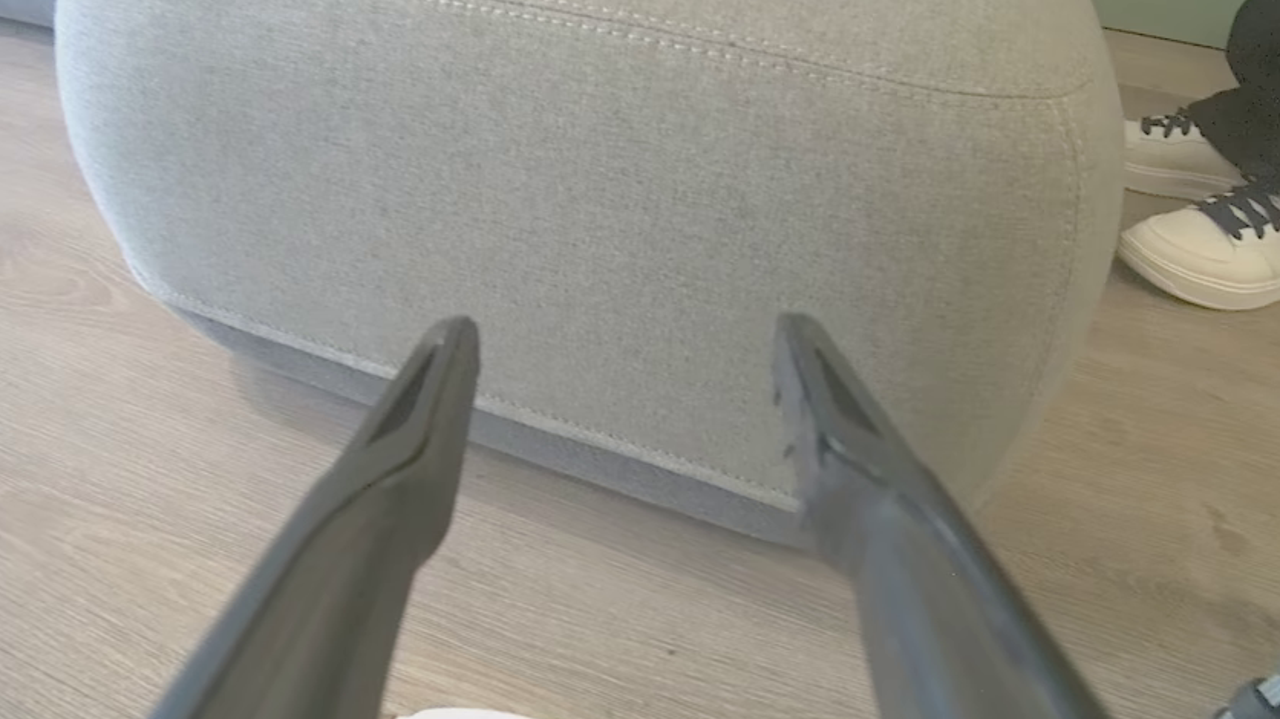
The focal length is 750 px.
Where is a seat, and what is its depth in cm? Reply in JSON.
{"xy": [591, 104], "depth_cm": 31.0}
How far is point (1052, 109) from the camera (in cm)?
28.9
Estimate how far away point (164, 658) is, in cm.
40.7
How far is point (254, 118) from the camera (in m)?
0.367
